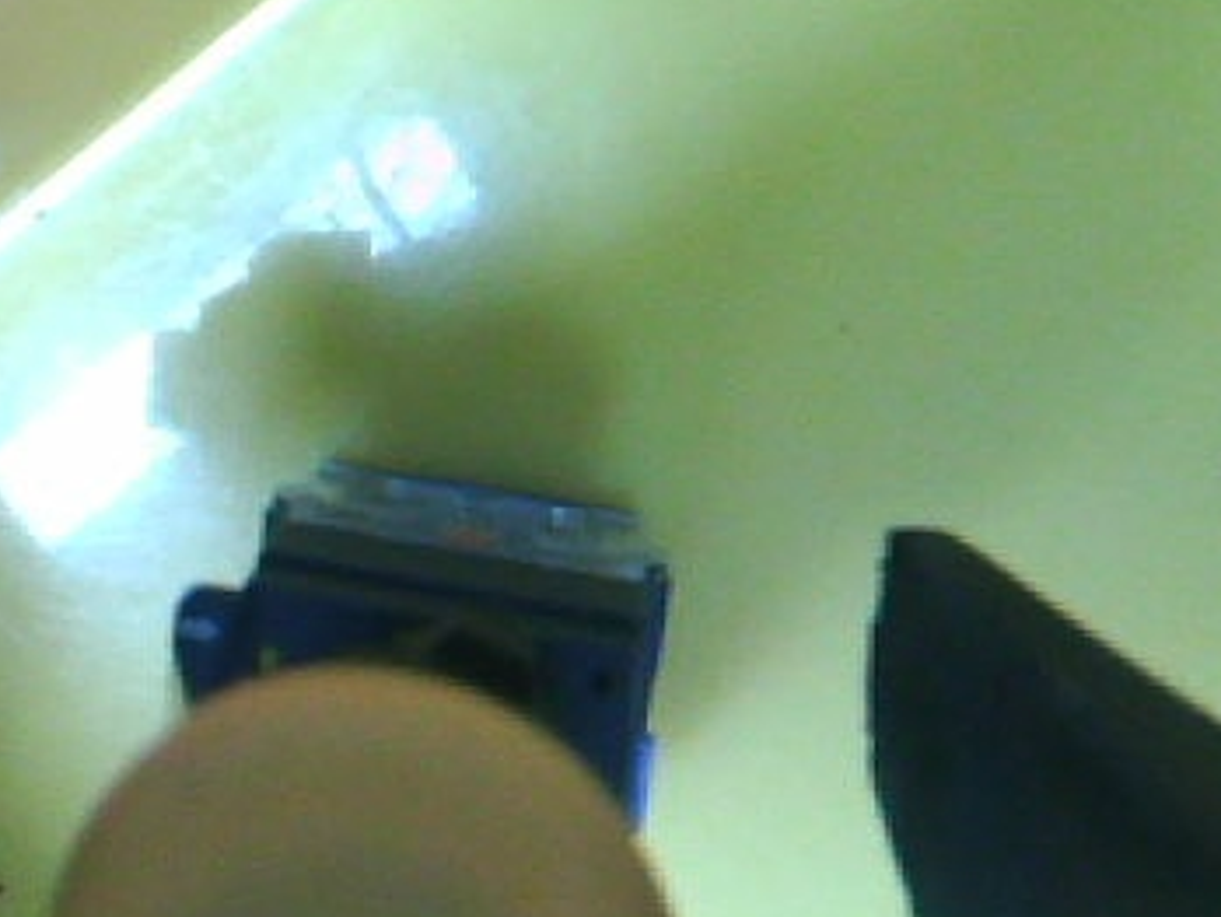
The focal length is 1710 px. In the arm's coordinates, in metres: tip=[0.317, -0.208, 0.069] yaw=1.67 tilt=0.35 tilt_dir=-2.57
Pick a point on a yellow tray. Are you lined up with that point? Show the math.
Yellow tray: at (802, 43)
Where the gripper would land: (383, 684)
Error right in the image ≈ 0.033 m
Error up in the image ≈ 0.045 m
Image right, in the arm's axes = (cos(yaw), sin(yaw)) = (cos(1.67), sin(1.67)) = (-0.099, 0.995)
Image up, in the arm's axes = (-sin(yaw), cos(yaw)) = (-0.995, -0.099)
Move = error right × image right + error up × image up = 0.033 × (-0.099, 0.995) + 0.045 × (-0.995, -0.099) = (-0.048, 0.028) m
Goal = tip + move = (0.317, -0.208) + (-0.048, 0.028) = (0.269, -0.180) m
Distance to move = √((-0.048)² + 0.028²) = 0.056 m
Lined up (within 0.02 m)? 0.056 ≥ 0.02, so no
